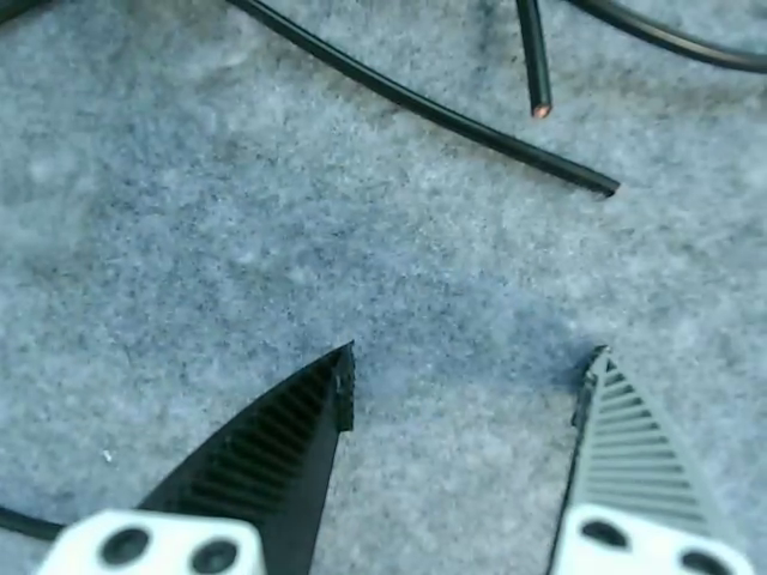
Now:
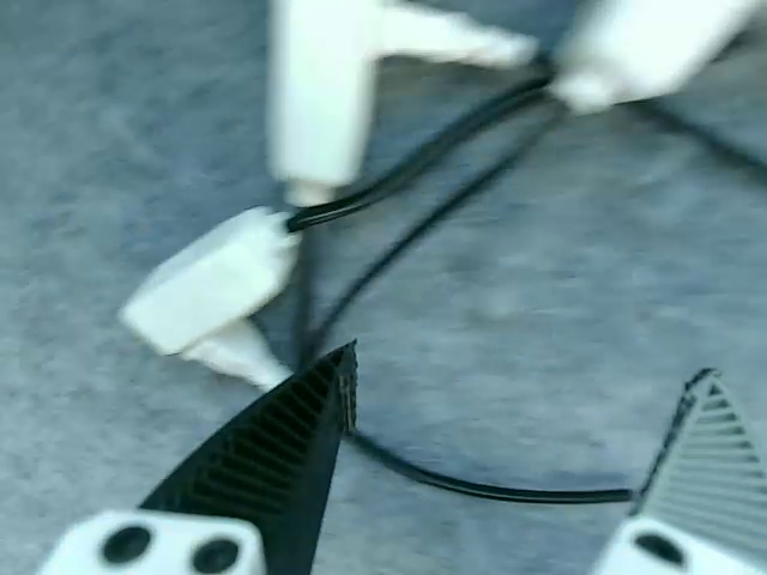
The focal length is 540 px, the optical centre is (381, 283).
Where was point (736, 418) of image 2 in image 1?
on the gripper
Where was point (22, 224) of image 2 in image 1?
out of view
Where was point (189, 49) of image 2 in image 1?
out of view
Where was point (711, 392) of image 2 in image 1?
on the gripper
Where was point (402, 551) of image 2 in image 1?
out of view
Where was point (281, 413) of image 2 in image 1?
on the gripper
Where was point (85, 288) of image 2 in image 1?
out of view
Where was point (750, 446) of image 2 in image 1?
on the gripper
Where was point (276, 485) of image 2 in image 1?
on the gripper
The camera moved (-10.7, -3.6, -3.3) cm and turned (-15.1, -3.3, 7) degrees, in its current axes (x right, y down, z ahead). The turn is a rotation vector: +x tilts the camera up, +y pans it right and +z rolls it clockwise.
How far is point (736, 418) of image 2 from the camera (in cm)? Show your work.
Same point in image 1: it moves with the camera, so can't triangulate
Depth ≈ 9.6 cm
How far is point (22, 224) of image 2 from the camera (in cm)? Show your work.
Same point in image 1: out of view, so can't triangulate
Depth ≈ 20.8 cm
